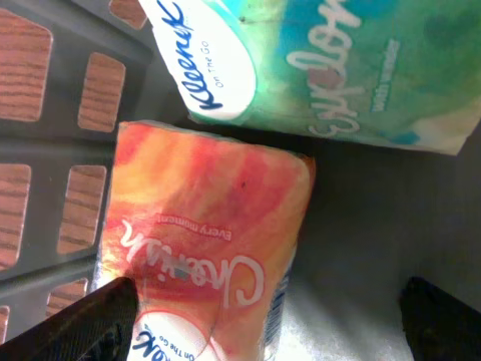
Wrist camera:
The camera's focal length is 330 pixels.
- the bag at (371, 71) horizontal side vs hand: right
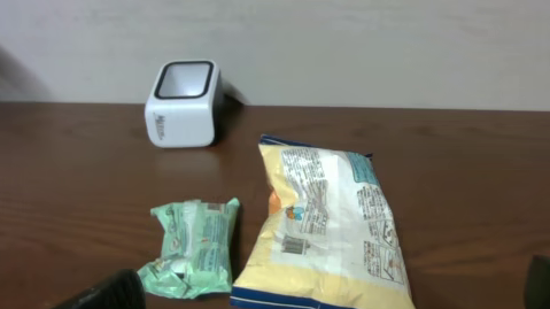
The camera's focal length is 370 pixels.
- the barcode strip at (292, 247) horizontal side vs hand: left
